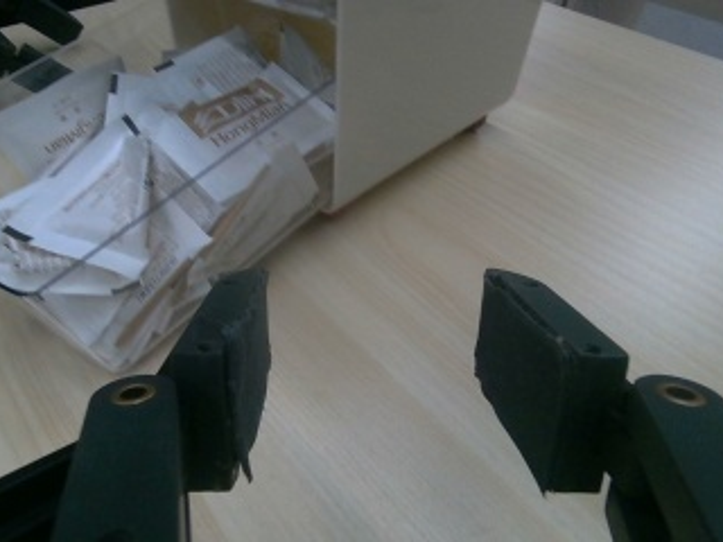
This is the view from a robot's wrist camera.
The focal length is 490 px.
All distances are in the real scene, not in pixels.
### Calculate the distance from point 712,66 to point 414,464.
approx. 40.8cm

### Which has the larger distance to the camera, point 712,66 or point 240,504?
point 712,66

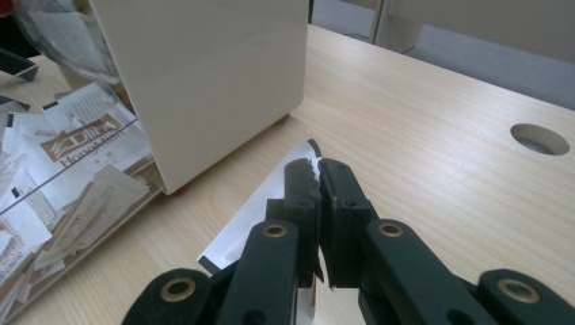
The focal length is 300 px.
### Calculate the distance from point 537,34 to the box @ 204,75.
approx. 138.9cm

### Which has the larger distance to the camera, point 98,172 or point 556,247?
point 556,247

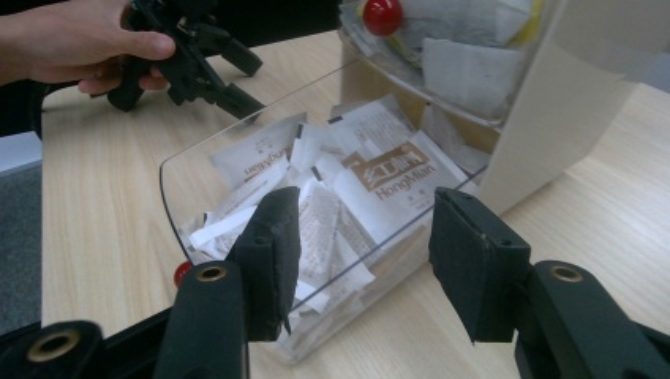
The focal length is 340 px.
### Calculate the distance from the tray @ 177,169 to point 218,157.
approx. 2.4cm

